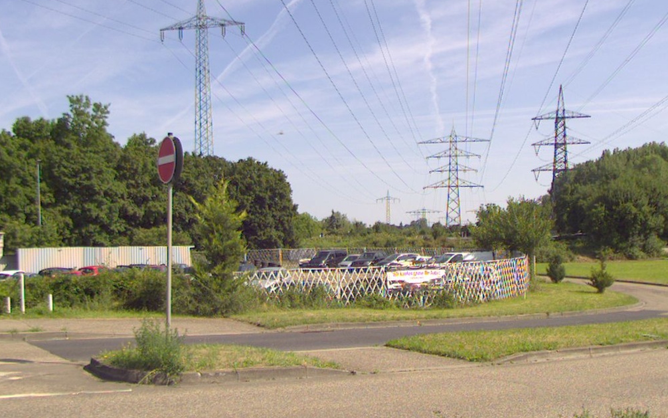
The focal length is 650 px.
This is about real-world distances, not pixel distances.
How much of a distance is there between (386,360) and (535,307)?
1549 cm

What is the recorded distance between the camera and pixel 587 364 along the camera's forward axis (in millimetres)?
10451

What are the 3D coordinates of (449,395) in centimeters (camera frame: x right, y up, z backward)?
(133, -206, -743)

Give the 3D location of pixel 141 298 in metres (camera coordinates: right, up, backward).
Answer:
(-5.96, -2.67, -19.93)

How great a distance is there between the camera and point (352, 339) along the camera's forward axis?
13.7 meters

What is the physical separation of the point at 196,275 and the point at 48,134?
66.8 meters

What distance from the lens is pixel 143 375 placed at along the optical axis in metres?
7.68

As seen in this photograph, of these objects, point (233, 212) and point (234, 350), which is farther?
point (233, 212)

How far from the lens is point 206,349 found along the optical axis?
29.7ft

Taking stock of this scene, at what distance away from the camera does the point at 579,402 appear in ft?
23.3

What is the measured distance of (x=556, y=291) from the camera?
105ft

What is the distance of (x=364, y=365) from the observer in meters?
9.61

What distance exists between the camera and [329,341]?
12873 millimetres

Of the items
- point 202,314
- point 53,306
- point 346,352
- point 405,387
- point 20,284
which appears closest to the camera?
point 405,387

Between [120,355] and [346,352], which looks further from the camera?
[346,352]

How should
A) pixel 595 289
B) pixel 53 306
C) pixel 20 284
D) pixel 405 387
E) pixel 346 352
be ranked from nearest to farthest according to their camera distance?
pixel 405 387 → pixel 346 352 → pixel 53 306 → pixel 20 284 → pixel 595 289

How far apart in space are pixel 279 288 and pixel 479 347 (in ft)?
37.0

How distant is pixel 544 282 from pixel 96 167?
57.1m

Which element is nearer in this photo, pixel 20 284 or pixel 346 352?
pixel 346 352

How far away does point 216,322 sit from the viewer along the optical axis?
52.7 feet

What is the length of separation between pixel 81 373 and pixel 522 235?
3050 cm

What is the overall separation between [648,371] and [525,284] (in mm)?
24572

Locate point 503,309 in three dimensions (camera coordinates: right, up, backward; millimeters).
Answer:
(5871, -3353, -22545)
